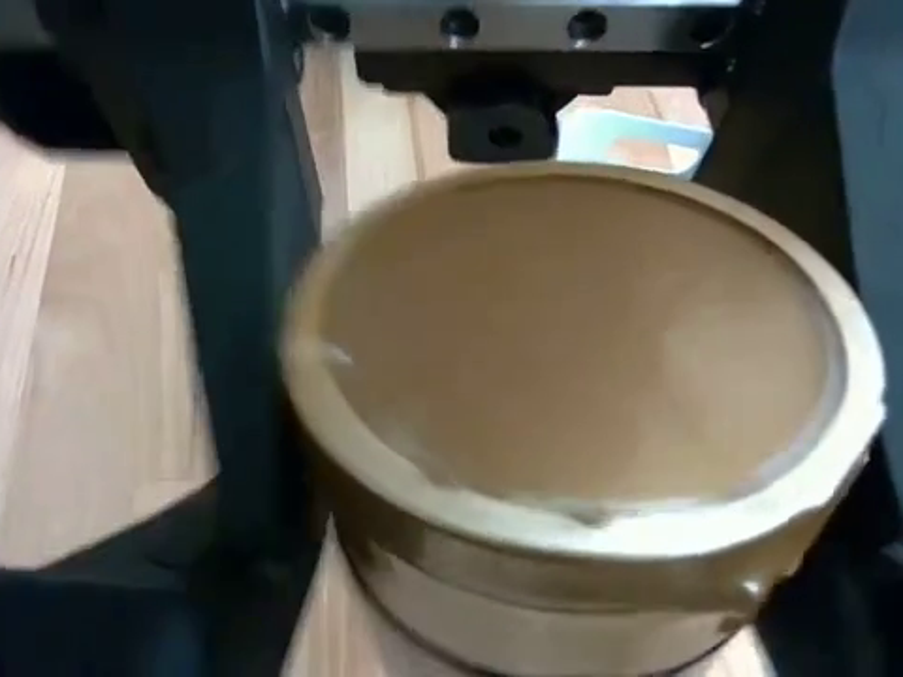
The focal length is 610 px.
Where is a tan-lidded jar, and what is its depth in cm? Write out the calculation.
Location: (584, 363)
Edge pixels: (303, 420), (881, 420)
Apparent span = 881 − 303 = 578 px
Physical span ≈ 5.5 cm
Depth = focal length × physical span / apparent span = 610 × 5.5 / 578 = 5.8 cm
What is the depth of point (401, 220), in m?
0.073
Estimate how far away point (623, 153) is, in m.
0.334
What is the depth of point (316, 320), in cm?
6.3
